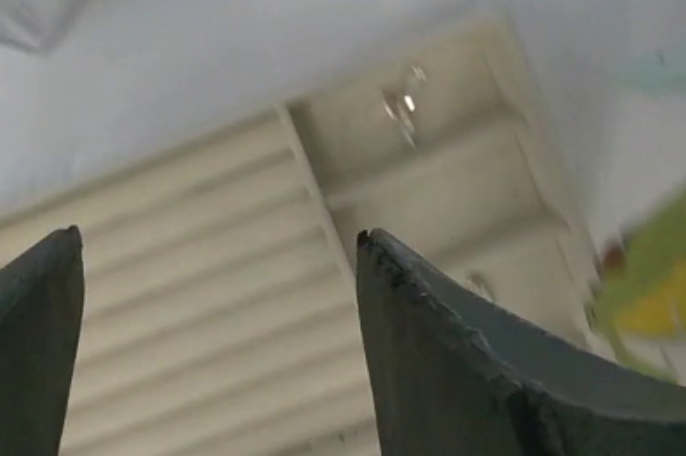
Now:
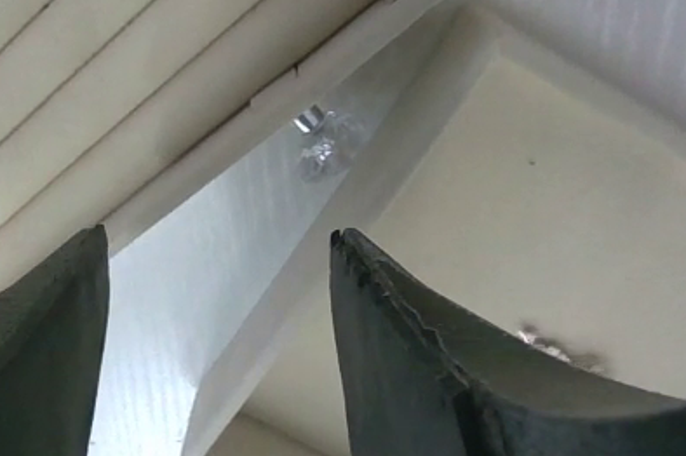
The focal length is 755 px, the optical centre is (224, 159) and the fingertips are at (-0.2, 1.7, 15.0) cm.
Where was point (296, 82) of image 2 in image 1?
[341, 445]
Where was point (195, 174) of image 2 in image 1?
out of view
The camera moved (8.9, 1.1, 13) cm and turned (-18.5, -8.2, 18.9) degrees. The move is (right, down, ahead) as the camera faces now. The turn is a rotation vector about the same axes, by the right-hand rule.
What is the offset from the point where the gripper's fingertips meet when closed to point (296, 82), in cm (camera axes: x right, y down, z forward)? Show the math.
In image 1: (341, 445)
Lens distortion: small
With the camera's turn undone = (341, 445) rotated by (18.5, 8.2, -18.9) degrees = (490, 129)
Shift in x = 490 − 296 = 194 px
Pixels from centre = 490 − 224 = 266 px
Depth = (focal length × move right − pixels from centre × move ahead) ÷ shift = (755 × 8.9 − 266 × 13) ÷ 194 = (6719.5 − 3458) ÷ 194 = 3261.5 ÷ 194 = 16.8 cm
Right of the camera = (x − centre x) × depth ÷ focal length = (296 − 224) × 16.8 ÷ 755 = 1.6 cm
Down from the camera = (y − centre y) × depth ÷ focal length = (82 − 159) × 16.8 ÷ 755 = -1.7 cm
From the fingertips = (right, down, depth) − fingertips = (1.6, -1.7, 16.8) − (-0.2, 1.7, 15.0) = (1.8, -3.4, 1.8) cm
Between the fingers? no
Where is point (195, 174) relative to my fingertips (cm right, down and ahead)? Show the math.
In image 1: out of view, so can't triangulate
Estimated depth ≈ 16.7 cm
Right of the camera = (x − centre x) × depth ÷ focal length = (195 − 224) × 16.7 ÷ 755 = -0.6 cm
Down from the camera = (y − centre y) × depth ÷ focal length = (174 − 159) × 16.7 ÷ 755 = 0.3 cm
From the fingertips = (right, down, depth) − fingertips = (-0.6, 0.3, 16.7) − (-0.2, 1.7, 15.0) = (-0.4, -1.4, 1.7) cm
Between the fingers? no
